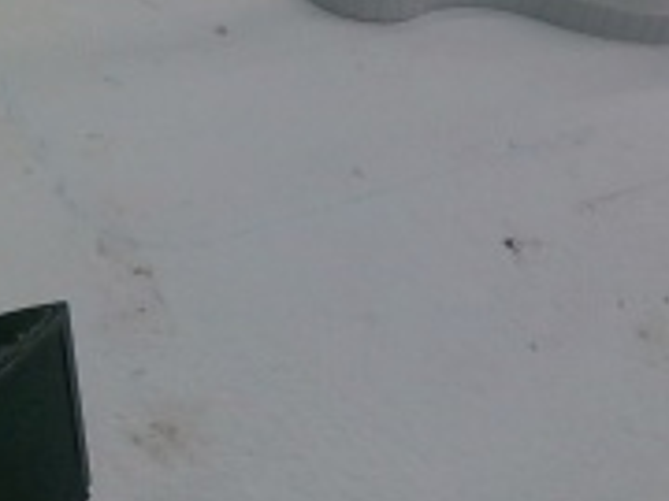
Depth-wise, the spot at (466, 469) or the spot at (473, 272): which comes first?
spot at (466, 469)
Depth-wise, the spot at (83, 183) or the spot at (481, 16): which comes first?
spot at (83, 183)
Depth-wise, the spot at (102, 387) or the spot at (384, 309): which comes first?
spot at (102, 387)
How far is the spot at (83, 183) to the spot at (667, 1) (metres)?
0.298
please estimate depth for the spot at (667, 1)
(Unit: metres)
0.396
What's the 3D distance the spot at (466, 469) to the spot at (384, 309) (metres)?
0.055
